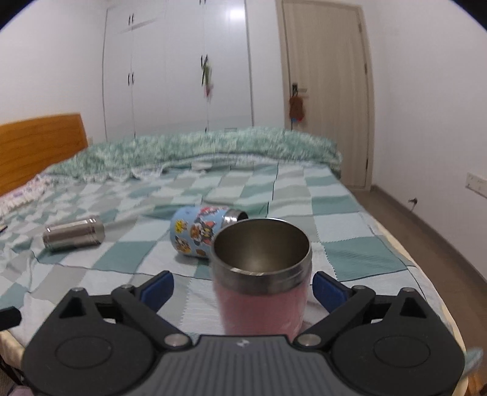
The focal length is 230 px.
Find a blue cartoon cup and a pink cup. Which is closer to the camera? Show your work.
Blue cartoon cup: at (195, 226), depth ~ 32.7 cm
Pink cup: at (261, 259), depth ~ 18.5 cm
Compare the depths: 18.5 < 32.7
Closer to the camera: pink cup
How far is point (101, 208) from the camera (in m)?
0.62
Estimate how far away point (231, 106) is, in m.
1.98
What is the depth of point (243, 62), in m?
1.79
